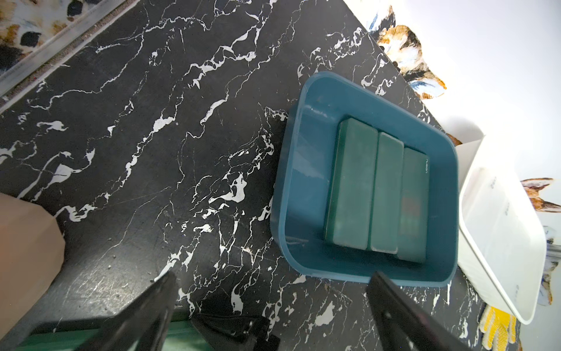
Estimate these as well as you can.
Report the distance the blue storage box located at (303, 152) lies ahead of the fingertips along the gripper's heading. (in centimetres) Round it. 24 cm
How far across, left or right, is the blue storage box located at (303, 152) from the jaws? (in centimetres) Round it. 5 cm to the right
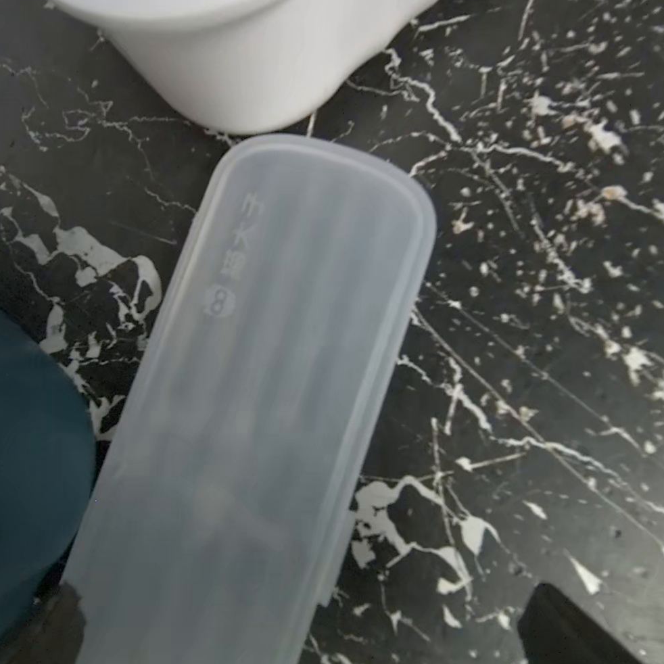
Report the distance the frosted case located at (291, 350) lies ahead of the fingertips along the gripper's heading. (in centimetres) Round it. 7 cm
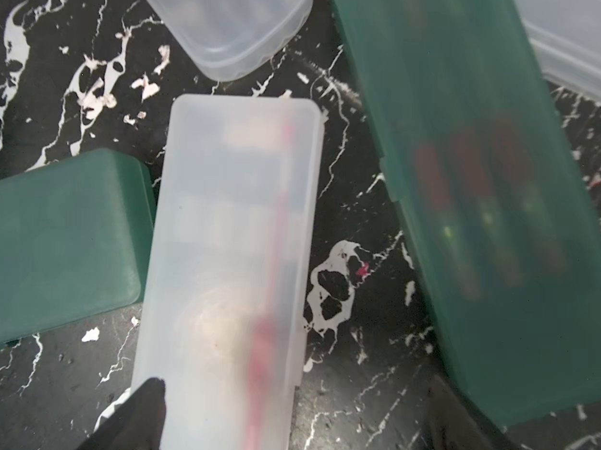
Report the distance the frosted pencil case located at (229, 243) lies ahead of the fingertips along the gripper's heading. (in centimetres) Round it. 5 cm
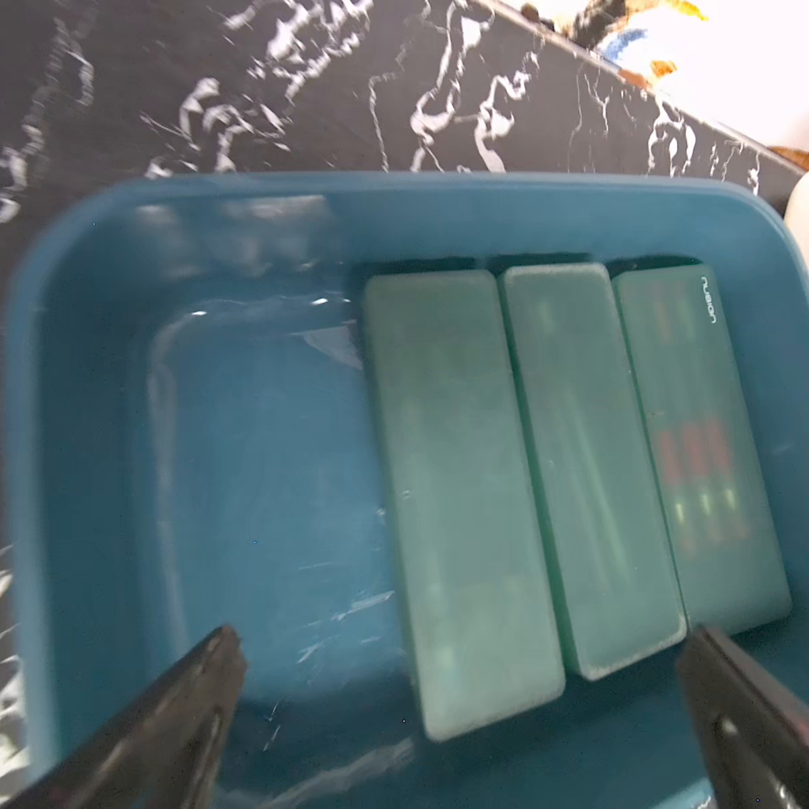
Report the distance the blue box located at (43, 420) lies ahead of the fingertips along the gripper's heading. (in centimetres) Round it. 6 cm
